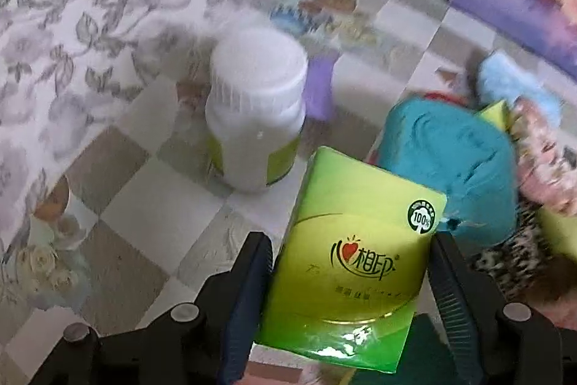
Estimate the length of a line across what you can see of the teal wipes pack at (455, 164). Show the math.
True size ~ 9.5 cm
Edge pixels: (397, 104), (515, 226)
Size in pixels = sqrt((515 - 397)**2 + (226 - 104)**2) = 170 px
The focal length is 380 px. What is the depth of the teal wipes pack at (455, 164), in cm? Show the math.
Depth = focal length * true size / size in pixels = 380 * 9.5 / 170 = 21.2 cm
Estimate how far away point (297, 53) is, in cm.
19.3
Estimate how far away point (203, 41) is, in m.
0.323
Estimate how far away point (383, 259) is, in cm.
10.9
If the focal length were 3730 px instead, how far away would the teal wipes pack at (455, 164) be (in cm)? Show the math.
Depth = focal length * true size / size in pixels = 3730 * 9.5 / 170 = 208.4 cm
